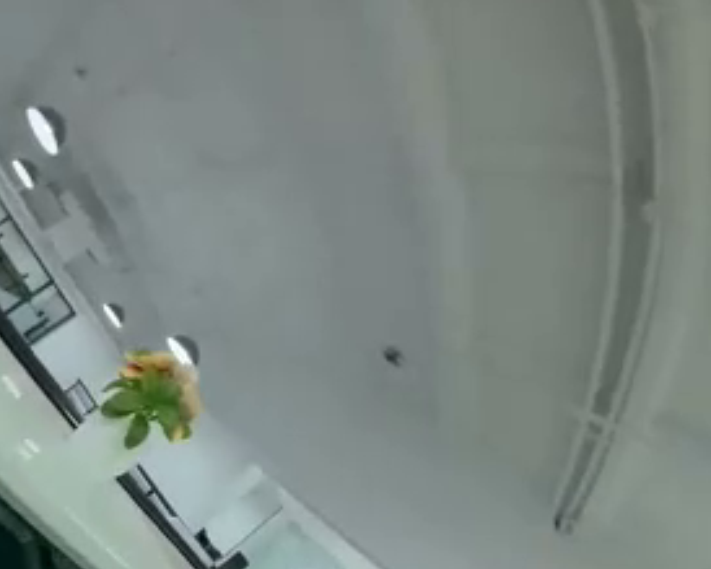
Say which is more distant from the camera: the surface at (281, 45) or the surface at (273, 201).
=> The surface at (273, 201), by depth.
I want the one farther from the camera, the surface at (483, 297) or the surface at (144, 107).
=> The surface at (144, 107), by depth.
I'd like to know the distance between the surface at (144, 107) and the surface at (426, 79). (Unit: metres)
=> Roughly 2.76m in a straight line.
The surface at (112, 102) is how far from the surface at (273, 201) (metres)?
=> approx 2.19m
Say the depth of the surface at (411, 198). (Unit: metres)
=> I'd estimate 3.01m.
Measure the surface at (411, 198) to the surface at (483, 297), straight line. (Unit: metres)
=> Best guess: 0.86m.
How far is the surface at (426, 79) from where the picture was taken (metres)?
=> The surface at (426, 79) sits about 2.58m away.
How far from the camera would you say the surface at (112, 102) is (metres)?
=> 3.69m.
